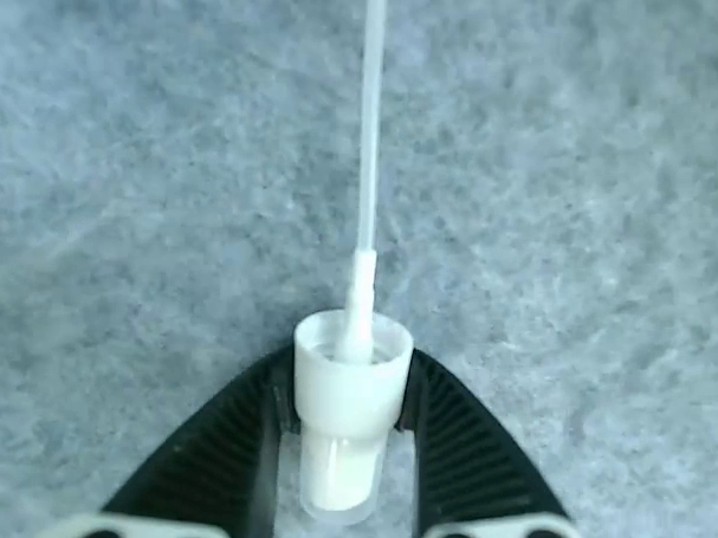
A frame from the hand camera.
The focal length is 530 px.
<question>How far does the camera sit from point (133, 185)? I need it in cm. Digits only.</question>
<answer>10.5</answer>
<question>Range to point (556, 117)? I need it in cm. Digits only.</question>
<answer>10.7</answer>
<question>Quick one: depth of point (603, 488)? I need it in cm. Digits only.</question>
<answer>13.6</answer>
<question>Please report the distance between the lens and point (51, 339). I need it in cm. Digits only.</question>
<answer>11.3</answer>
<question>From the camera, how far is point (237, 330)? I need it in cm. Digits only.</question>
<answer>11.6</answer>
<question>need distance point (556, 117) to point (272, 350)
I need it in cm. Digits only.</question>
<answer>7.7</answer>
